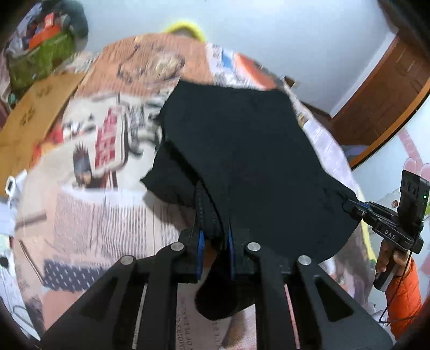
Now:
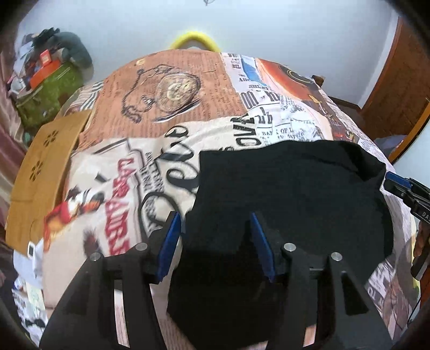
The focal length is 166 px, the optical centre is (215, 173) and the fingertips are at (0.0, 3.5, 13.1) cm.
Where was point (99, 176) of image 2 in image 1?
[91, 115]
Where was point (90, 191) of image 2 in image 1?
[84, 124]
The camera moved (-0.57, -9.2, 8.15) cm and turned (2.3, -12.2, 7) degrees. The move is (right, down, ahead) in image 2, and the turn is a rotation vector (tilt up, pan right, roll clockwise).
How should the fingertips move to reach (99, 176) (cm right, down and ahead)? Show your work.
Same point in image 1: (91, 115)
Lens distortion: too large to triangulate
Depth by eye: about 26.7 cm
Right of the camera: about -23.0 cm
Down from the camera: about 0.5 cm
Offset = (right, down, depth) - fingertips = (-23.0, 0.5, 26.7) - (0.0, 3.5, 13.1) = (-23.0, -3.0, 13.6) cm
Would closing now pinch that exact spot? no
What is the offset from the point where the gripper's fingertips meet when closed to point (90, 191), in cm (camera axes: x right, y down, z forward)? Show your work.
Same point in image 1: (84, 124)
Lens distortion: too large to triangulate
Depth by eye: about 22.5 cm
Right of the camera: about -21.6 cm
Down from the camera: about 3.1 cm
Offset = (right, down, depth) - fingertips = (-21.6, 3.1, 22.5) - (0.0, 3.5, 13.1) = (-21.6, -0.4, 9.4) cm
Would closing now pinch that exact spot? no
